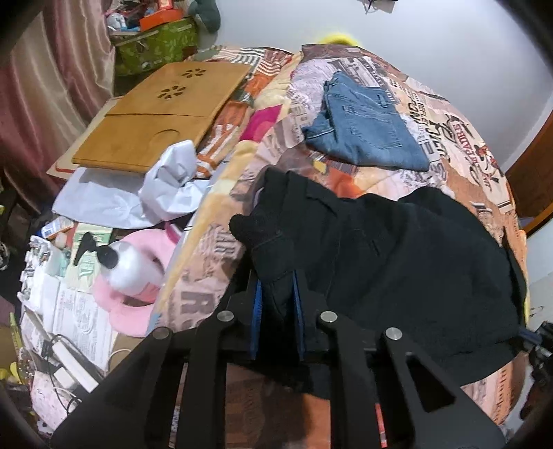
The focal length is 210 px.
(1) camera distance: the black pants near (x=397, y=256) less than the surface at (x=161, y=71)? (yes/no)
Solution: yes
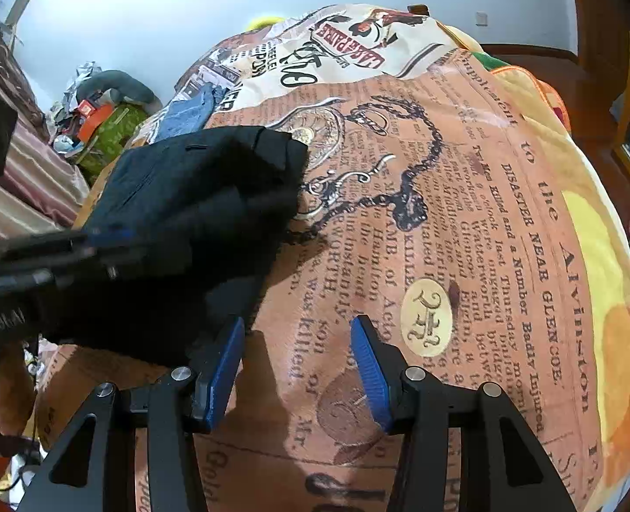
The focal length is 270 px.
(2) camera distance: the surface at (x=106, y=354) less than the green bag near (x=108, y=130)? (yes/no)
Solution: yes
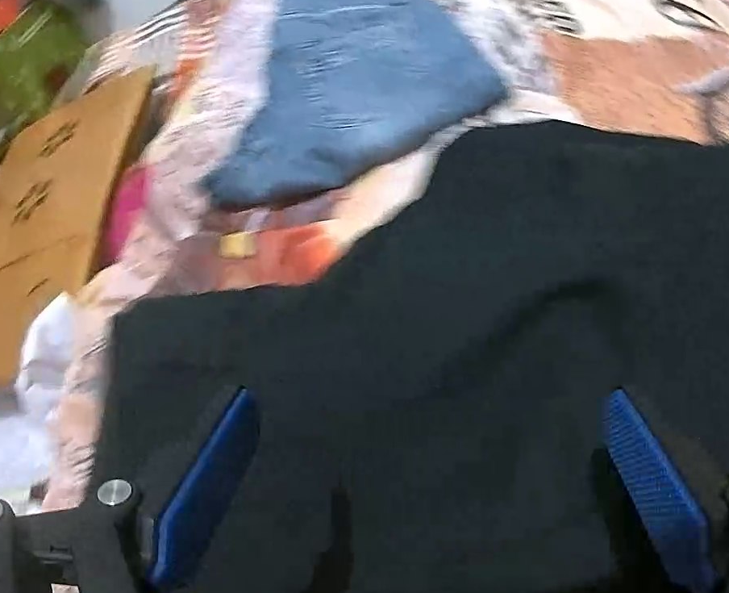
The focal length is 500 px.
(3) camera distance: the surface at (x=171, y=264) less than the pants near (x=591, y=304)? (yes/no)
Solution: no
